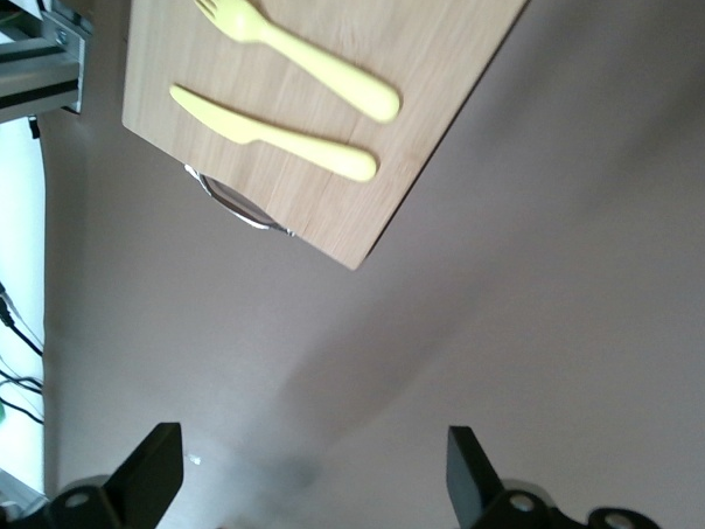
The point at 224,482: less than 1000 millimetres from camera? (Y/N)
Y.

I'm trying to figure out if the point at 614,70 or the point at 592,210 is closer to the camera. Which? Reply in plain English.
Should be the point at 614,70.

I'd like to know the distance between the point at 592,210 and the point at 477,82. Reply in plain English.
About 115 millimetres apart.

When you look at this picture and think about how far things are from the camera, which would you say is nearer, the point at 477,82 or the point at 369,284? Reply in plain English.
That would be the point at 477,82.

which of the point at 124,468 and the point at 494,369 does the camera see from farther away
Reply in plain English.
Looks like the point at 494,369.

Measure the point at 614,70 to the point at 369,284, straight line. Reply in plain English.
About 232 millimetres, straight-line.

